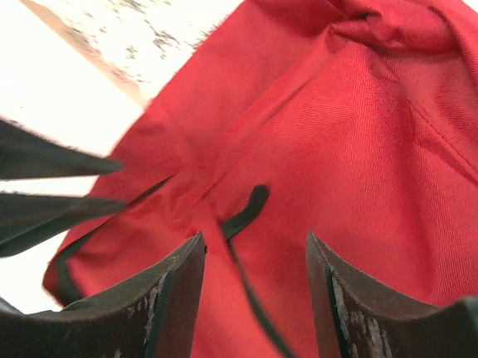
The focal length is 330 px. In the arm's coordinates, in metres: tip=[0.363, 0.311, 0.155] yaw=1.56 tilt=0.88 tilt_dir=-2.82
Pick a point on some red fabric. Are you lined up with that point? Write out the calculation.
Red fabric: at (373, 150)
Spot straight below the gripper: (297, 224)
Offset right in the image ≈ 0.047 m
Offset up in the image ≈ 0.046 m
Image right, in the arm's axes = (cos(yaw), sin(yaw)) = (cos(1.56), sin(1.56)) = (0.011, 1.000)
Image up, in the arm's axes = (-sin(yaw), cos(yaw)) = (-1.000, 0.011)
Move = offset right × image right + offset up × image up = 0.047 × (0.011, 1.000) + 0.046 × (-1.000, 0.011) = (-0.045, 0.048) m
Target = tip + move = (0.363, 0.311) + (-0.045, 0.048) = (0.318, 0.359) m
Distance to move = √((-0.045)² + 0.048²) = 0.066 m
Lined up (within 0.02 m)? 0.066 ≥ 0.02, so no
